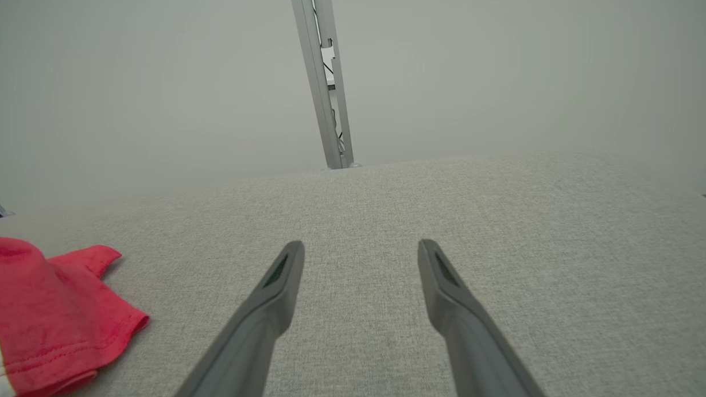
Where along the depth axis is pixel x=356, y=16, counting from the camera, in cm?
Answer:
Roughly 56.5 cm.
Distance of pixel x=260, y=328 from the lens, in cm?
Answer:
Roughly 6.8 cm.
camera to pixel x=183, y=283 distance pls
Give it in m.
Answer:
Roughly 0.219 m.
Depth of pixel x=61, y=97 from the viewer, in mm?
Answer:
Roughly 638 mm.
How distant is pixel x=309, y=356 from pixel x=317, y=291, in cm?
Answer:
Roughly 4.8 cm.
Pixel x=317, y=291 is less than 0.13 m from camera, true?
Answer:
No.
